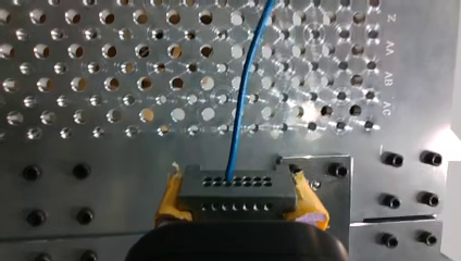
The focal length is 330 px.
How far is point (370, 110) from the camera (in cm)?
22.6
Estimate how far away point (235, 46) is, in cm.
21.0
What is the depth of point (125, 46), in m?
0.204
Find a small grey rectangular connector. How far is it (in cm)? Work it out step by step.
Position in the image: (257, 197)
Edges: (179, 193), (296, 195)
Size in pixels = √((296 - 179)² + (195 - 193)²) = 117 px
True size ≈ 4.1 cm
Depth = focal length · true size / size in pixels = 330 · 4.1 / 117 = 11.6 cm
